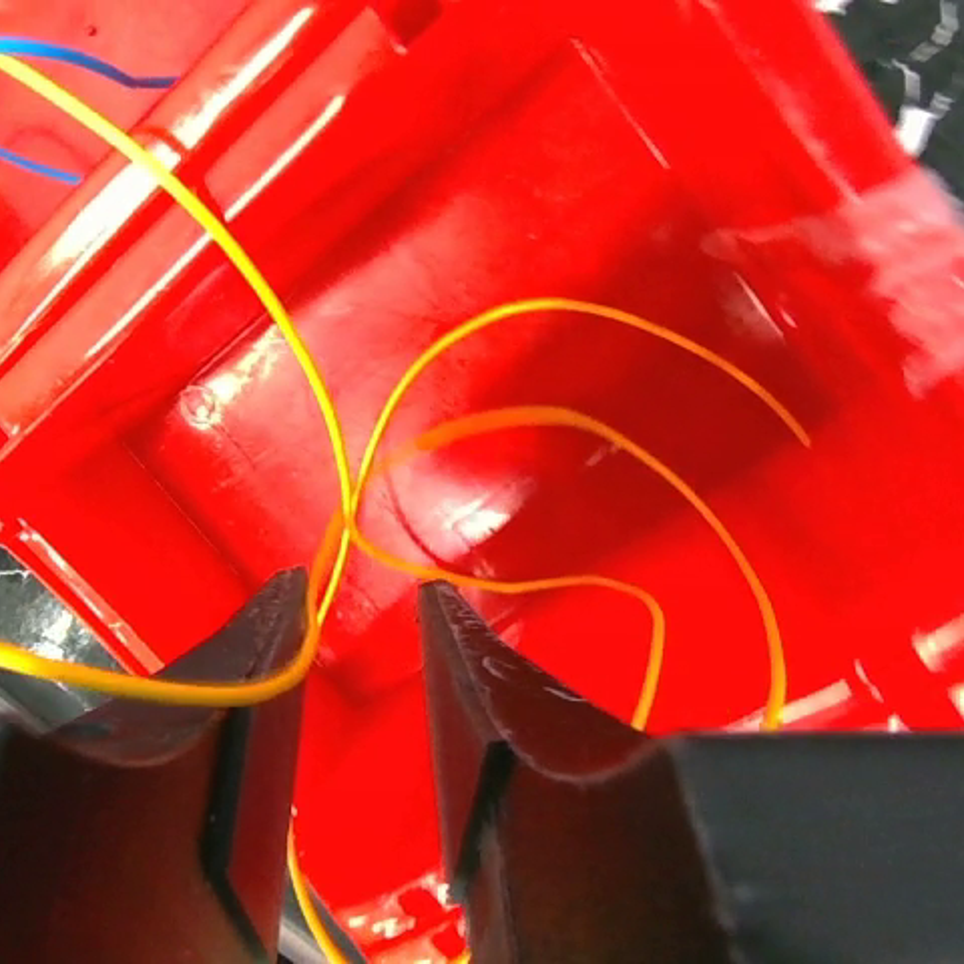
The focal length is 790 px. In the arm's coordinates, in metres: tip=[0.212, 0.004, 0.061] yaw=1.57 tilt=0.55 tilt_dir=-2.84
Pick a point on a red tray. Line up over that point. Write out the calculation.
Red tray: at (858, 290)
Where the gripper would land: (406, 499)
Offset right in the picture ≈ 0.067 m
Offset up in the picture ≈ 0.060 m
Picture right, in the arm's axes = (cos(yaw), sin(yaw)) = (cos(1.57), sin(1.57)) = (0.001, 1.000)
Picture up, in the arm's axes = (-sin(yaw), cos(yaw)) = (-1.000, 0.001)
Move = offset right × picture right + offset up × picture up = 0.067 × (0.001, 1.000) + 0.060 × (-1.000, 0.001) = (-0.060, 0.067) m
Goal = tip + move = (0.212, 0.004) + (-0.060, 0.067) = (0.152, 0.071) m
Distance to move = √((-0.060)² + 0.067²) = 0.090 m
Lined up before moving (within 0.02 m)? 0.090 ≥ 0.02, so no
